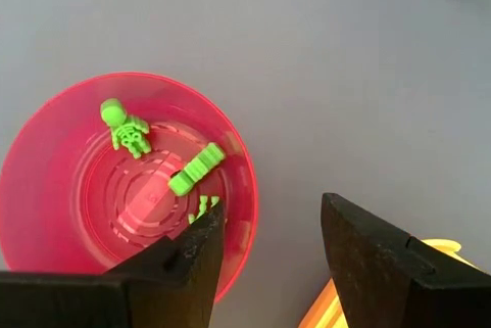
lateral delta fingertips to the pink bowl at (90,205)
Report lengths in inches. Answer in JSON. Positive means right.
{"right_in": -4}

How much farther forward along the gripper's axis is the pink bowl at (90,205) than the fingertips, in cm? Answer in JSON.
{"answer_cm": 7}

